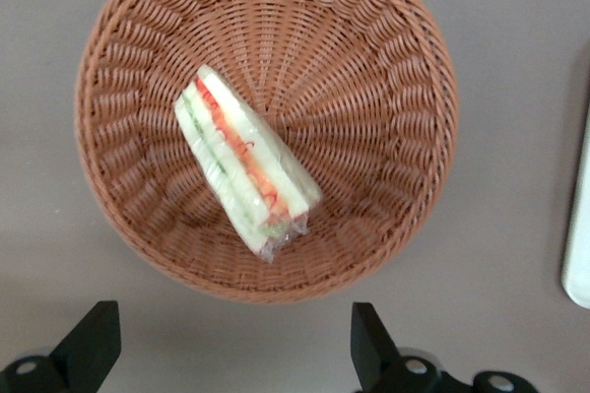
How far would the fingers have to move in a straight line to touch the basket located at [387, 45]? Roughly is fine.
~0.24 metres

